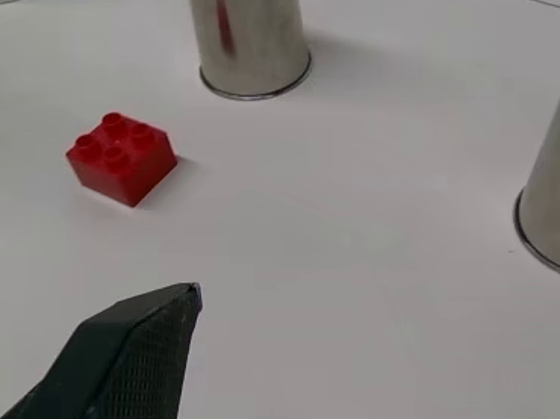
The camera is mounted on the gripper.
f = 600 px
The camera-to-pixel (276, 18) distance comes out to 0.277 metres.
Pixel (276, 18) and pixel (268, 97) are 0.038 metres apart.
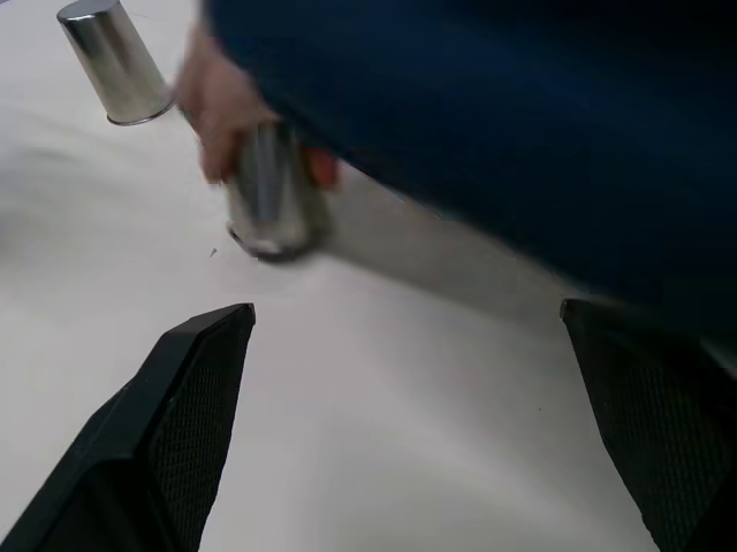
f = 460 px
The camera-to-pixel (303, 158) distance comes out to 0.234 metres.
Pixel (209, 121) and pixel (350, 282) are 0.105 metres apart.
